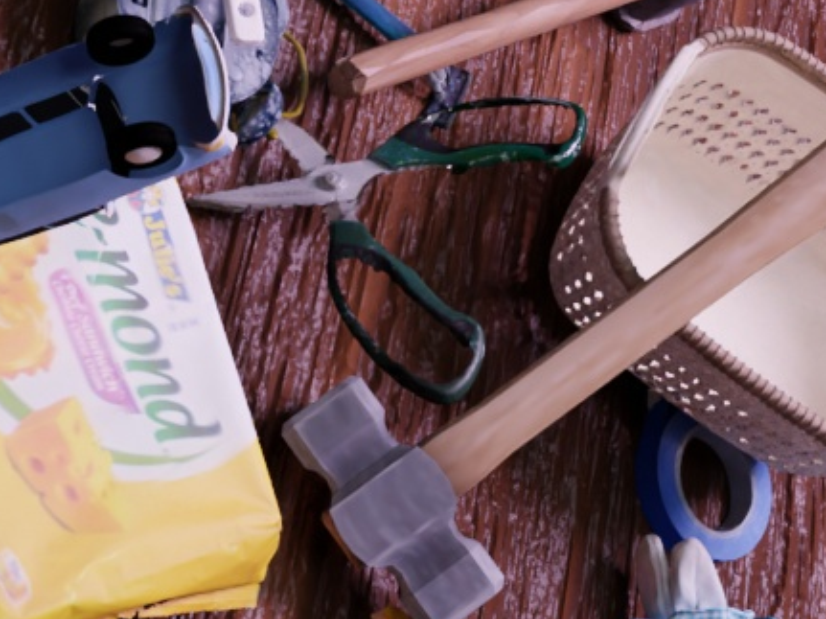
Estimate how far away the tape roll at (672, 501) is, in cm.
98.6
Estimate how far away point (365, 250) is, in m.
0.809
